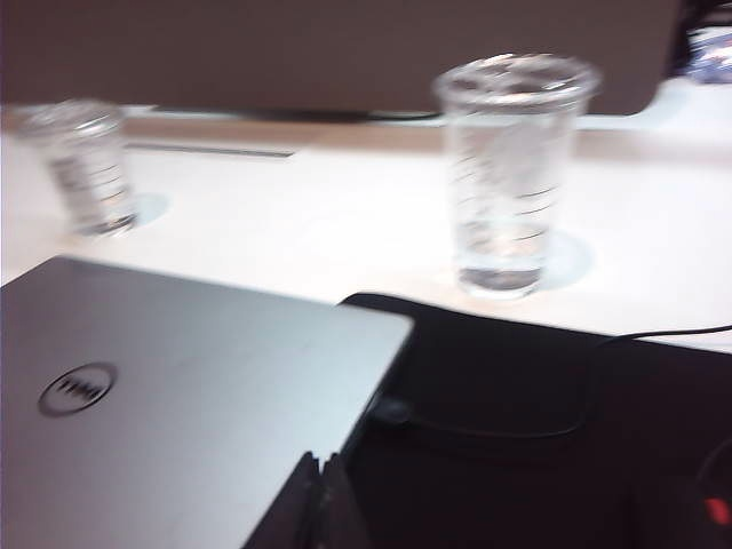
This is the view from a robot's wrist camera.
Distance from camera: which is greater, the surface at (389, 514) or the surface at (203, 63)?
Checking the surface at (389, 514) against the surface at (203, 63), the farther from the camera turns out to be the surface at (203, 63).
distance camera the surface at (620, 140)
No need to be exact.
The distance from the camera to the surface at (620, 140) is 631mm.
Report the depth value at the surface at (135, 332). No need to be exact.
The estimated depth of the surface at (135, 332) from the camera is 338mm.
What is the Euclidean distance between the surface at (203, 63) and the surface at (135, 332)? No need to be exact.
A straight line from the surface at (203, 63) to the surface at (135, 332) would be 569mm long.
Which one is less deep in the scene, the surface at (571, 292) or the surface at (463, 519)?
The nearer to the camera, of the surface at (571, 292) and the surface at (463, 519), is the surface at (463, 519).
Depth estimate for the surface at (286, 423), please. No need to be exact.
The distance between the camera and the surface at (286, 423) comes out to 262mm.
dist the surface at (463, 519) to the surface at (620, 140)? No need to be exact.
The surface at (463, 519) and the surface at (620, 140) sit about 548mm from each other.
